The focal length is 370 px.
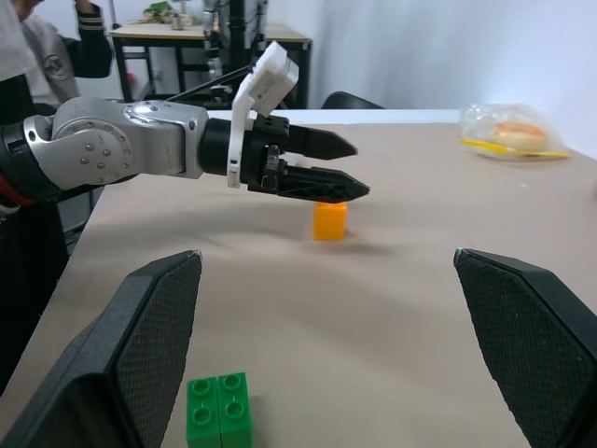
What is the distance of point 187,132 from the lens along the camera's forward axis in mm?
283

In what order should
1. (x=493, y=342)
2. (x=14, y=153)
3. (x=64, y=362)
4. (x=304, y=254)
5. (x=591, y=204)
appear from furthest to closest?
1. (x=591, y=204)
2. (x=304, y=254)
3. (x=14, y=153)
4. (x=493, y=342)
5. (x=64, y=362)

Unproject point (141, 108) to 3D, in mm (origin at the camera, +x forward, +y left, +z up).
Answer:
(284, 118, 89)

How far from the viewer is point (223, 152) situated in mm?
293

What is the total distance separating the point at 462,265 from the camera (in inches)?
3.91

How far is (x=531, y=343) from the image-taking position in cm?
7.1

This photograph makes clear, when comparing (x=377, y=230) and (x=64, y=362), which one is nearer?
(x=64, y=362)

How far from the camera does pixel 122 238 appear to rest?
356mm

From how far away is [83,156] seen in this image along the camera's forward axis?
0.874ft

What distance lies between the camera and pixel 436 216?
1.394ft

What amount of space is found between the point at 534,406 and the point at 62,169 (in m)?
0.304

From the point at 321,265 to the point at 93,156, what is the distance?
0.672 feet

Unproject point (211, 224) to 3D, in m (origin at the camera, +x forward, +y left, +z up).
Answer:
(0.382, 0.085, -0.001)

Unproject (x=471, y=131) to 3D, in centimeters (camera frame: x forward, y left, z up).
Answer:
(64.9, -31.6, 16.5)

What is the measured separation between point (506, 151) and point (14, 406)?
68.4 cm

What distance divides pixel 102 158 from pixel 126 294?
0.775 feet

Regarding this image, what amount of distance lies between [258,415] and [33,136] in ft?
0.801

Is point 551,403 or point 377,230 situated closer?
point 551,403

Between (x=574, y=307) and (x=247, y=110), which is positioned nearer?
(x=574, y=307)

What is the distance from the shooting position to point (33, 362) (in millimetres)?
236

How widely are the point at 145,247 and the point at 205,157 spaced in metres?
0.115

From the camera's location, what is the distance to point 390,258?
1.147 feet

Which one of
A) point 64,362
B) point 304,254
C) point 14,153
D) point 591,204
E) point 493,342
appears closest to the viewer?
point 64,362
